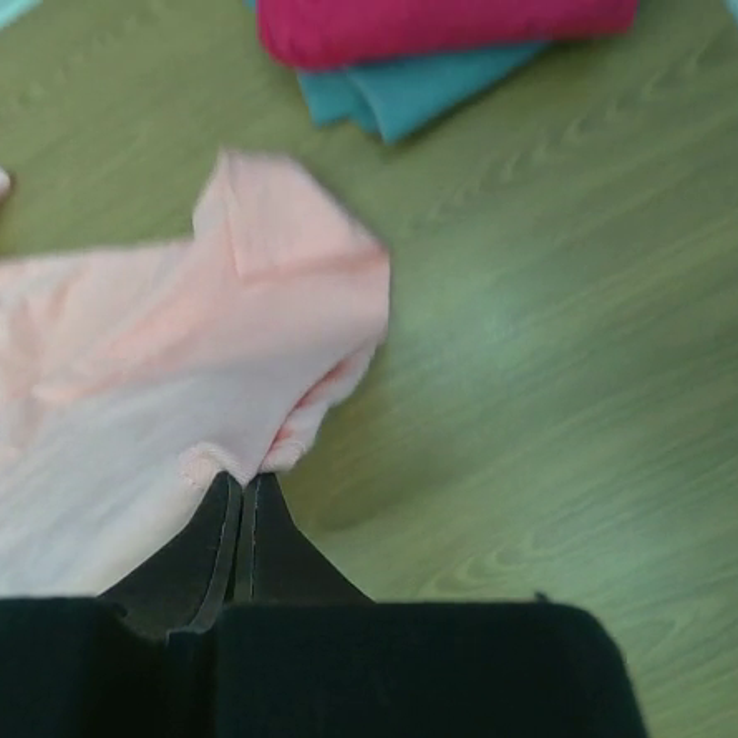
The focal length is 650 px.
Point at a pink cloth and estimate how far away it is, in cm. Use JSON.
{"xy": [314, 33], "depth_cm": 37.5}
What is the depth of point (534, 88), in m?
0.411
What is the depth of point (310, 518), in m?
0.434
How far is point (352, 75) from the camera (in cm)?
40.0
